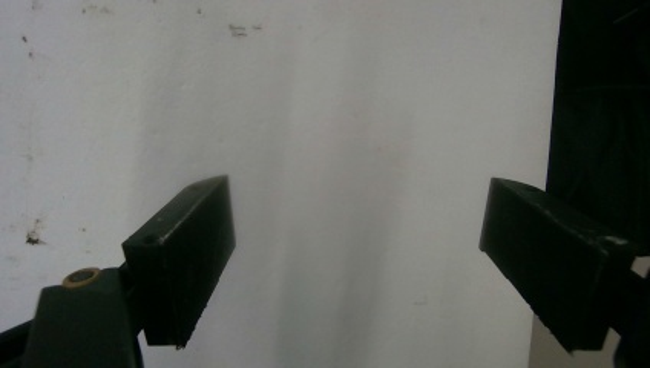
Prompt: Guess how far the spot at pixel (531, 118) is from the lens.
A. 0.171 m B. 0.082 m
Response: A.

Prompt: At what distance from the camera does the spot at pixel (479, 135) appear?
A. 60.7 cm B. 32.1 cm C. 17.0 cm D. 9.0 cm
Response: C.

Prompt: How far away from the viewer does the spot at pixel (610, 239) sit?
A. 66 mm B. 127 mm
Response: A.

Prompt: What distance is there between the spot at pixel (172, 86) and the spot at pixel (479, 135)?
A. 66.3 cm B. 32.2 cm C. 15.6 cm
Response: C.

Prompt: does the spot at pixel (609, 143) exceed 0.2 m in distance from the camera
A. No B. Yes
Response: B.

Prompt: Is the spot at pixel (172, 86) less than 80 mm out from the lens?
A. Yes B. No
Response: B.

